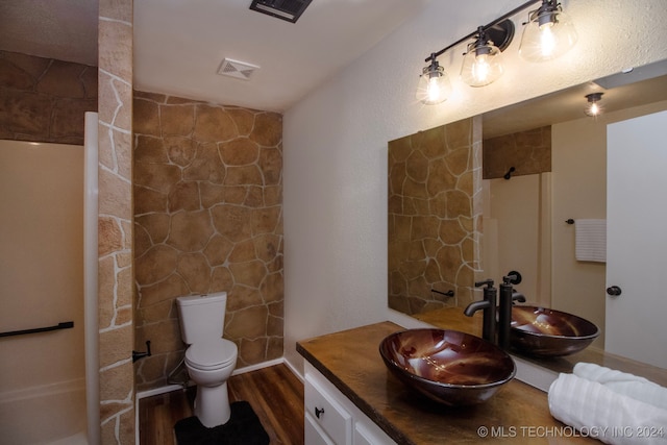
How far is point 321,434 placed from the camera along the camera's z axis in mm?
1290

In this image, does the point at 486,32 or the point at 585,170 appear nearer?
the point at 585,170

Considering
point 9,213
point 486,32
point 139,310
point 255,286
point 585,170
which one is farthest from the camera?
point 255,286

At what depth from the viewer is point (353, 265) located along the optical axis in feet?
7.24

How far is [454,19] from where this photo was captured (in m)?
1.44

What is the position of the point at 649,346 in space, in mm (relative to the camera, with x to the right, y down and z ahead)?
(910, 357, 918)

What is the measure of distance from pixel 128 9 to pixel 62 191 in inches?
60.3

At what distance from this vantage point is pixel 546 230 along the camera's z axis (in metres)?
1.17

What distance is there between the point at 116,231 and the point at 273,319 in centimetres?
210

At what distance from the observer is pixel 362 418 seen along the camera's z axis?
1.06m

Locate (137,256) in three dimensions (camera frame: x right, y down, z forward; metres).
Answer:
(-1.65, 0.29, 2.68)

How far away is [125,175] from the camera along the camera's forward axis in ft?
4.87

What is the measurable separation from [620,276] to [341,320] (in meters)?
1.68

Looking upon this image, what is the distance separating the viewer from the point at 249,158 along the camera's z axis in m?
3.13

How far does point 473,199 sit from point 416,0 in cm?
101

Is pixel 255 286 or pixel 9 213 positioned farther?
pixel 255 286

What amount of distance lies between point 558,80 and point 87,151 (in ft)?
6.55

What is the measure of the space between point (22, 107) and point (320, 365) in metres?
2.70

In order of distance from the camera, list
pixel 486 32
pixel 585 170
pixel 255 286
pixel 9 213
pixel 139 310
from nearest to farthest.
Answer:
pixel 585 170
pixel 486 32
pixel 9 213
pixel 139 310
pixel 255 286

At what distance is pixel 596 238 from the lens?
1027 millimetres

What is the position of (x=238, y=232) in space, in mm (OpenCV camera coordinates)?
(-924, 101, 3092)

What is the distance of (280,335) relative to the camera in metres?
3.34
